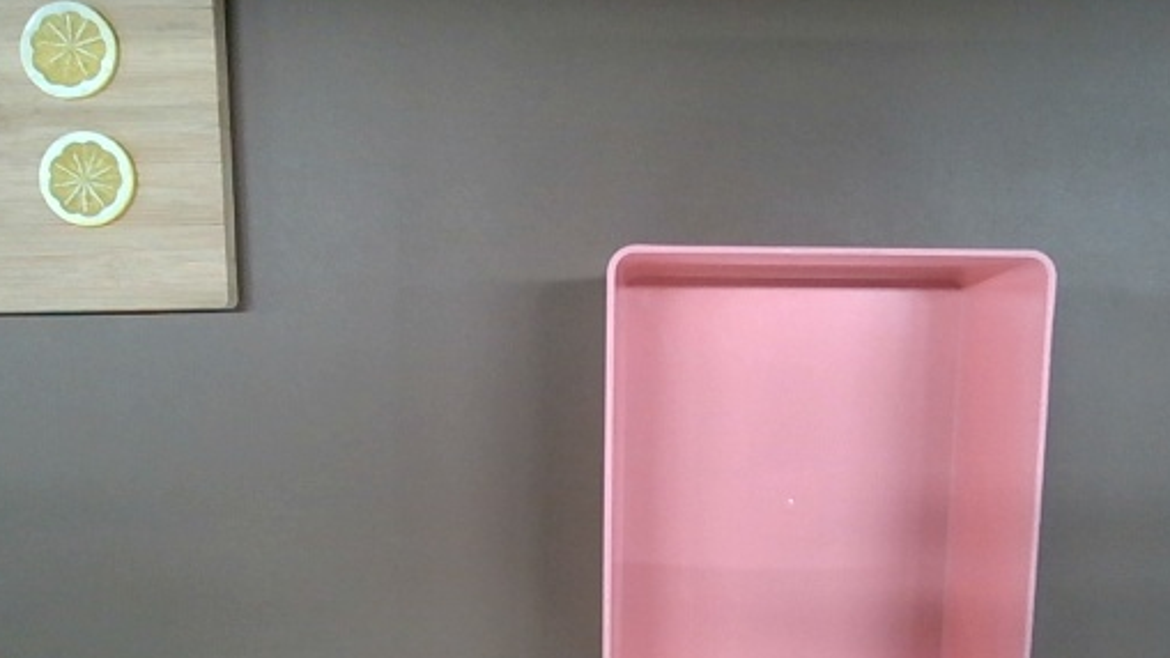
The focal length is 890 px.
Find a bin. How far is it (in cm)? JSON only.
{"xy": [824, 534], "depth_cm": 59.3}
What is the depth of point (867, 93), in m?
0.56
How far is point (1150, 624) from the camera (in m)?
0.60
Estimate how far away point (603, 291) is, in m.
0.58
